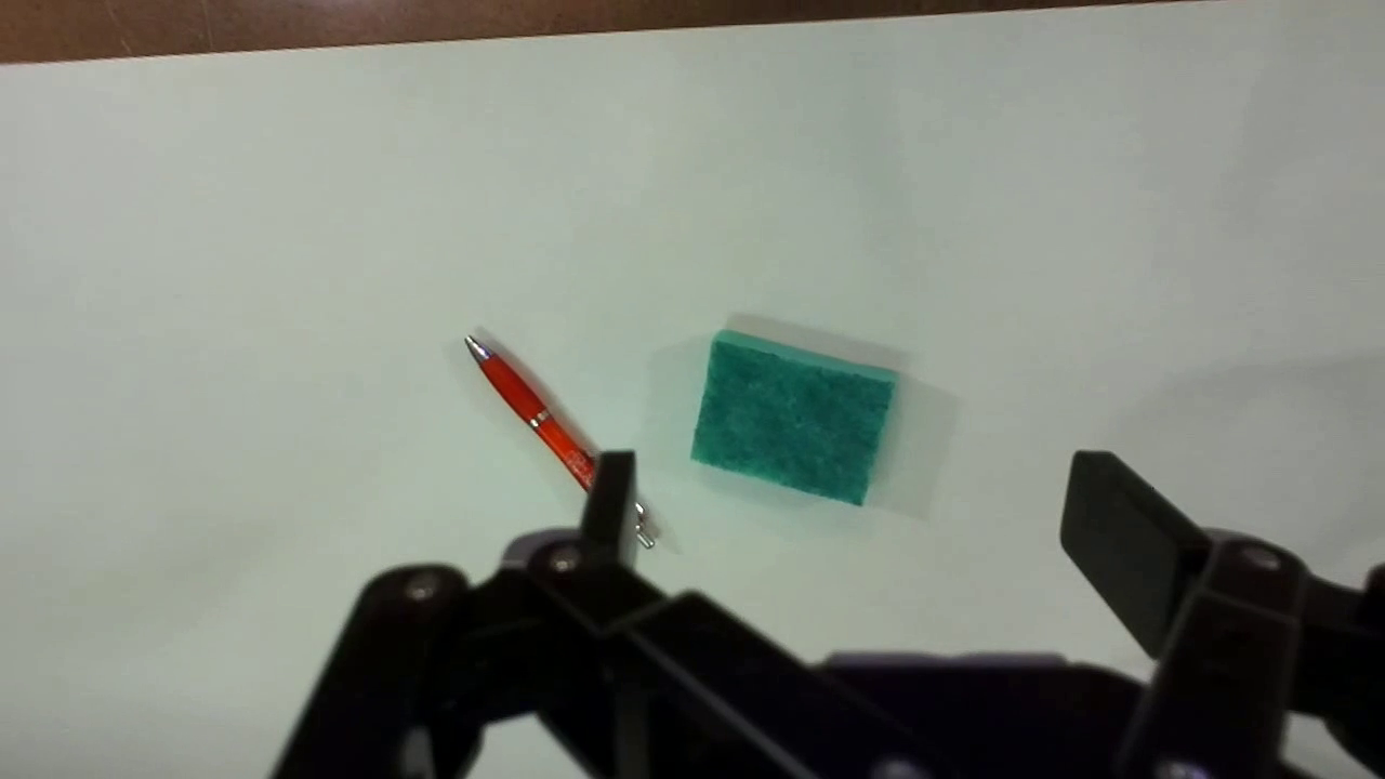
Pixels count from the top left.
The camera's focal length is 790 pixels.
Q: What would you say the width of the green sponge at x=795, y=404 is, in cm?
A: 8.1 cm
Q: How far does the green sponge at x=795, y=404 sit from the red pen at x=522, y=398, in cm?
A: 13.6 cm
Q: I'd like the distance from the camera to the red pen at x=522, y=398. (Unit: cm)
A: 39.2 cm
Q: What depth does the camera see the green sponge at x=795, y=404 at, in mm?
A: 353 mm
